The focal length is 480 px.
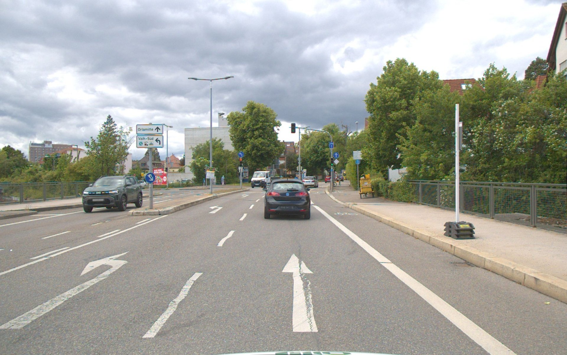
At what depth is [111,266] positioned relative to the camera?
8.35 meters

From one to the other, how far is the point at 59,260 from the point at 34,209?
1758 centimetres

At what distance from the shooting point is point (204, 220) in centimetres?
1718

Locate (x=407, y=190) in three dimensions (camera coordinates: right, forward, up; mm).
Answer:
(6096, 24441, -759)

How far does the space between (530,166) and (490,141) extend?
77.7 inches

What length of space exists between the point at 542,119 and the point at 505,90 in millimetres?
1976

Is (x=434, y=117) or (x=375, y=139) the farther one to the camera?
(x=375, y=139)

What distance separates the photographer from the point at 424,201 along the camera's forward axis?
22.7 m

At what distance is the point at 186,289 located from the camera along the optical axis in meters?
6.63

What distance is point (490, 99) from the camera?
21.5 m

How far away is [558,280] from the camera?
6601mm

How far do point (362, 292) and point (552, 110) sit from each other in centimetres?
1684

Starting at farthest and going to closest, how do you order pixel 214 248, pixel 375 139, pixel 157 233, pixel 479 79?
pixel 375 139
pixel 479 79
pixel 157 233
pixel 214 248

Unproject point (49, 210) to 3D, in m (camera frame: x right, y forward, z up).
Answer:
(-12.14, 24.29, -1.73)

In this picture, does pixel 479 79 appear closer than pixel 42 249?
No

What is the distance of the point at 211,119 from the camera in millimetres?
35544

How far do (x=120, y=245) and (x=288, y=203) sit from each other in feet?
22.9

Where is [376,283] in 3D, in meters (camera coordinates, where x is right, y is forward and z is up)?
(1.33, 7.14, -1.55)

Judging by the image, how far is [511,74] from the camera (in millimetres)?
22173

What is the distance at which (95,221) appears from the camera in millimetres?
17931

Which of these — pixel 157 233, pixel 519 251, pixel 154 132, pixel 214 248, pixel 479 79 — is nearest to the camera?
pixel 519 251

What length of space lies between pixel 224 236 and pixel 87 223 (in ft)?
24.1

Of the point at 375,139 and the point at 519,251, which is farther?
the point at 375,139
